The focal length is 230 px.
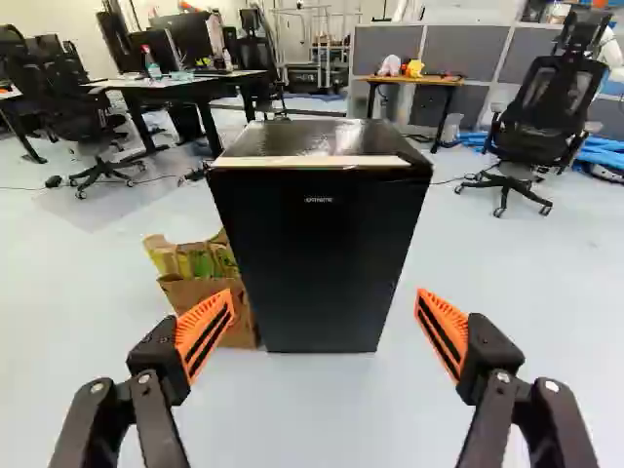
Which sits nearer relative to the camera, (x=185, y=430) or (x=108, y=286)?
(x=185, y=430)

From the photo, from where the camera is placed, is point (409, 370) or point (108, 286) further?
point (108, 286)

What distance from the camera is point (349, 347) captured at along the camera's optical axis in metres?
0.93

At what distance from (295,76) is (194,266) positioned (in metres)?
5.58

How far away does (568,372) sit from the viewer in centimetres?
89.8

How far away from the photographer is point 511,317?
3.577 ft

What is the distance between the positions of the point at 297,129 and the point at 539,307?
1385mm

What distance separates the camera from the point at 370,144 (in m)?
0.58

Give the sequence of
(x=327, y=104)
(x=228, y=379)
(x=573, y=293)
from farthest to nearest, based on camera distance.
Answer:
(x=327, y=104) → (x=573, y=293) → (x=228, y=379)

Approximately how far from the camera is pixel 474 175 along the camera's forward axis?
2228mm

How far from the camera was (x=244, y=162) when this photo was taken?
19.53 inches

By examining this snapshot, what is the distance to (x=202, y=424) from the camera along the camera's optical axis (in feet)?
2.59

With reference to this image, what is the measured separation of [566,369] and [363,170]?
3.946 feet

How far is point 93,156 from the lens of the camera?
214.3 cm

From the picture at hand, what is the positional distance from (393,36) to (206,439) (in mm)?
3638

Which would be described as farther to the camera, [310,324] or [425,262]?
[425,262]

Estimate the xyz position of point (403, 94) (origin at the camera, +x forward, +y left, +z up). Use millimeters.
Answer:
(2896, -1013, 1858)

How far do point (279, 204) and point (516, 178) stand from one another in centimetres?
217.7

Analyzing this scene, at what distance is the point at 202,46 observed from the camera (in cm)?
192.2

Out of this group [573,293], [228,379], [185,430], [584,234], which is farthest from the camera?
[584,234]

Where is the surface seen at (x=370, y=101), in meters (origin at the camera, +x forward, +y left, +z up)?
(2.776, -0.574, 1.685)

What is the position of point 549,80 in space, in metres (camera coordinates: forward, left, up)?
(1.296, -1.313, 0.939)

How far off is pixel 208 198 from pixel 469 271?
6.575ft
